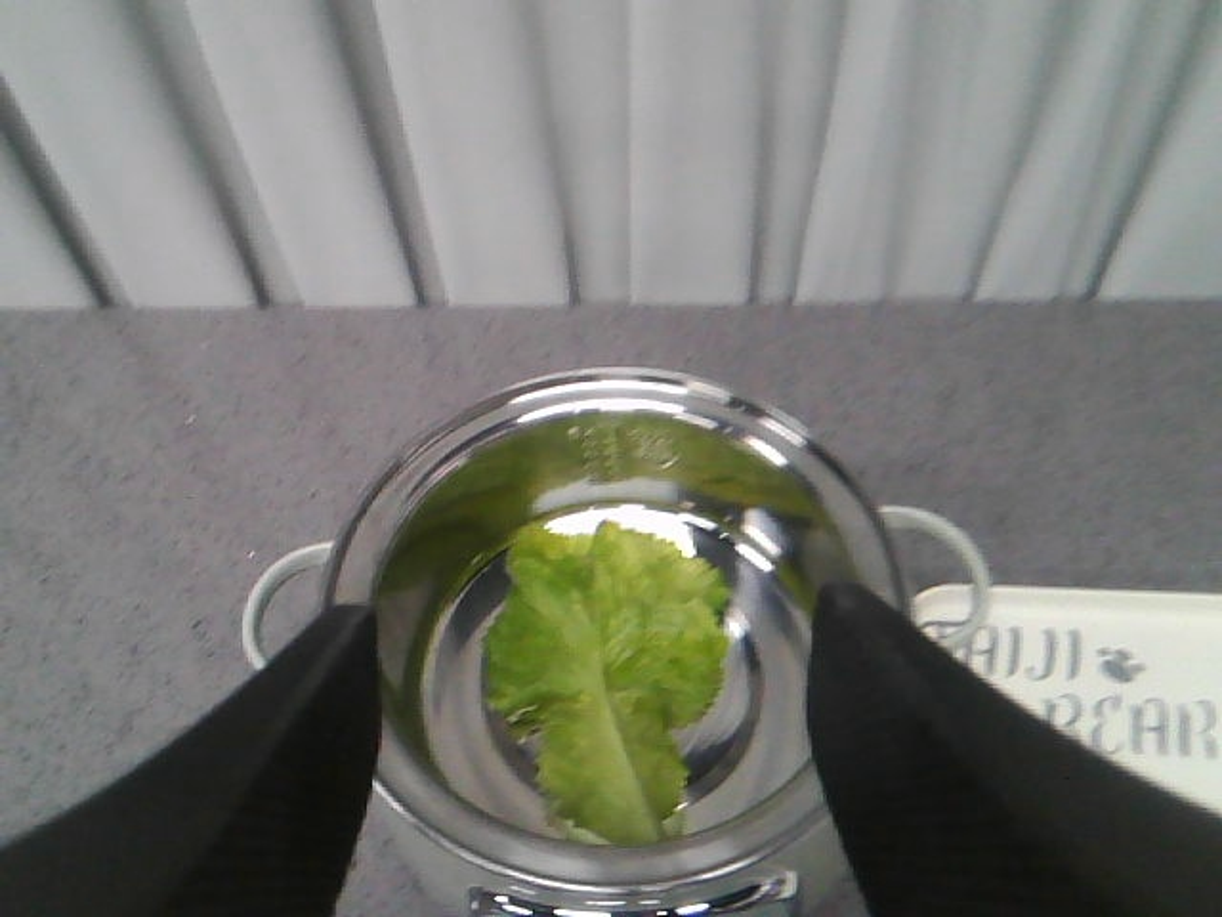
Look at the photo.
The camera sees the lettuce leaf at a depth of 16.7 inches.
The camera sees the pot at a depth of 18.4 inches.
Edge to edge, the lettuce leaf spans 4.0 inches.
